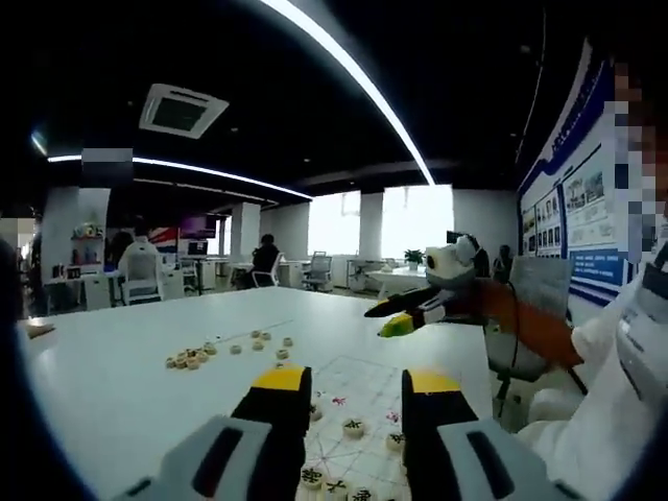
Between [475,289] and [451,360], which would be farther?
[451,360]

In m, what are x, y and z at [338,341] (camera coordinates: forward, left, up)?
(0.529, 0.026, -0.178)

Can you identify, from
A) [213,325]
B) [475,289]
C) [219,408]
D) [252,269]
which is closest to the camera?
[219,408]

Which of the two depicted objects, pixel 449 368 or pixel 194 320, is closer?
pixel 449 368

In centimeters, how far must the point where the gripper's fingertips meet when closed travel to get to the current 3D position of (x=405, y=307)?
26.8

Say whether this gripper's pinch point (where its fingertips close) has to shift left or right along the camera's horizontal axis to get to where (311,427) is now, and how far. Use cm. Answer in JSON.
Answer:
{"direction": "left", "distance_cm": 4.5}

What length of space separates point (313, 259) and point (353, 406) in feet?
14.791

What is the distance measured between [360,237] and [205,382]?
5312 mm

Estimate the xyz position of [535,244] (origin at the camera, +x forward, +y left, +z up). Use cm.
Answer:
(263.2, -305.1, 41.7)

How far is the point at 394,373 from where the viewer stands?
37.2cm

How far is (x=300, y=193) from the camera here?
222.00 inches

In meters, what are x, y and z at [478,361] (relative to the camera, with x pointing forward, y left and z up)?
(0.382, -0.274, -0.194)

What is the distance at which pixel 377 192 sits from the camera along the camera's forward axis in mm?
5280

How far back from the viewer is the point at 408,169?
424.6 cm

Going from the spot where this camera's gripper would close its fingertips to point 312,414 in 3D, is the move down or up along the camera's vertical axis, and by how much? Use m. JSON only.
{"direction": "down", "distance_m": 0.141}

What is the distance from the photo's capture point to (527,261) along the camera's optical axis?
109.1cm

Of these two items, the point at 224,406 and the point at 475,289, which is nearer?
the point at 224,406

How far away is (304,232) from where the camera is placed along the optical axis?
617.0 cm

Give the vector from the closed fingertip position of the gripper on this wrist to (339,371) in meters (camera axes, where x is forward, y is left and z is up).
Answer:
(0.258, 0.015, -0.137)

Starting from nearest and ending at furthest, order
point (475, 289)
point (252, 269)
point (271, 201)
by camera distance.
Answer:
point (475, 289), point (252, 269), point (271, 201)

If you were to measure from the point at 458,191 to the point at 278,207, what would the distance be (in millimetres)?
5309

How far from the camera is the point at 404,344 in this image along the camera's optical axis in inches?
19.87

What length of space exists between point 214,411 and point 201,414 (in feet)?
0.068

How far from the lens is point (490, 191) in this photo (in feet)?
13.032

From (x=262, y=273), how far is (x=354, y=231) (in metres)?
2.970

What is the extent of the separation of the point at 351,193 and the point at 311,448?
19.327 ft

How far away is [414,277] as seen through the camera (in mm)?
2332
